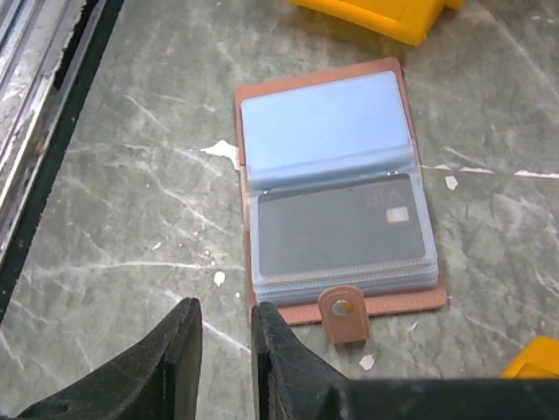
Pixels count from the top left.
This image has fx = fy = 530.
How far away does the point at (127, 178) sit from the point where this was shot?
The depth is 343 mm.

depth of the point at (52, 242)
Depth: 332 mm.

Am I right that the point at (137, 26) is closer to the camera than the point at (133, 221), or not? True or false?
False

What's the camera's distance to the point at (54, 309)?
That's 311 mm.

the depth at the point at (221, 138)?
I'd estimate 344 mm.

